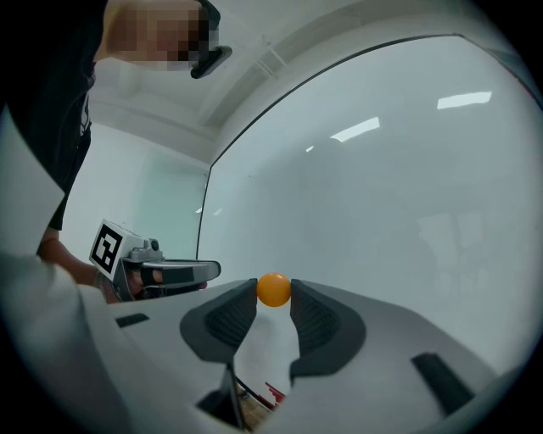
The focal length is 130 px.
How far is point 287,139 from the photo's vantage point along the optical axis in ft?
0.89

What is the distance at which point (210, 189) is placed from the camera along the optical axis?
587mm

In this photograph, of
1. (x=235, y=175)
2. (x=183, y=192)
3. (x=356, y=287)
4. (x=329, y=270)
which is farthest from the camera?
(x=183, y=192)

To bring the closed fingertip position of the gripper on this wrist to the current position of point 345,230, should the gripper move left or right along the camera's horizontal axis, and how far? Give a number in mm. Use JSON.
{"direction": "right", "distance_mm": 103}

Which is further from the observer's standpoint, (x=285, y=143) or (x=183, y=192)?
(x=183, y=192)

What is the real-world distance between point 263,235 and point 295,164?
0.16 meters

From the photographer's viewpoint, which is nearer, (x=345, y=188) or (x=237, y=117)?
(x=345, y=188)

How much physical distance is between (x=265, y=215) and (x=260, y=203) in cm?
3.8

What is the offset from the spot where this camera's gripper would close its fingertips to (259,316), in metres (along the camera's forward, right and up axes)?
(0.110, -0.020, -0.148)

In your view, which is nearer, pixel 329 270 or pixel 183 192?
pixel 329 270

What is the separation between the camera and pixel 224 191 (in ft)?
1.49

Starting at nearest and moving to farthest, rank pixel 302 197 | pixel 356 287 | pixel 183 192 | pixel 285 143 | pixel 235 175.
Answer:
pixel 356 287, pixel 302 197, pixel 285 143, pixel 235 175, pixel 183 192

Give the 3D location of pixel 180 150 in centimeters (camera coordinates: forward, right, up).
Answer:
(164.0, -146.9, 104.8)

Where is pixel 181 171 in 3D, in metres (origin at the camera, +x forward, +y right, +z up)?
(1.456, -1.233, 0.602)

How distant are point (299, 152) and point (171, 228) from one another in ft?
5.45

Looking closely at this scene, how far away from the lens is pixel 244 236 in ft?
1.00

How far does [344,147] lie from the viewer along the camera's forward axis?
0.17 m

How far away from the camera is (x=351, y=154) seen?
16.4 cm

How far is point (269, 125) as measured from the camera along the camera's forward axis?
13.25 inches

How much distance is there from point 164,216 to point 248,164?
150.6cm

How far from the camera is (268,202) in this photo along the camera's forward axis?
10.63 inches

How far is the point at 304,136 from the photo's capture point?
9.27 inches

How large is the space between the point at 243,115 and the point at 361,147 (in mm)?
1884

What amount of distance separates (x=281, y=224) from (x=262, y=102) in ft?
5.21

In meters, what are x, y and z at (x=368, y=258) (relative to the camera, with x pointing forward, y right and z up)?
(0.129, 0.115, -0.050)

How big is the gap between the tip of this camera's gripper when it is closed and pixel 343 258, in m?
0.11

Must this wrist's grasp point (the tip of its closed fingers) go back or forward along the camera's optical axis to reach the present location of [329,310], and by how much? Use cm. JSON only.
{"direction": "back", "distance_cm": 4.7}
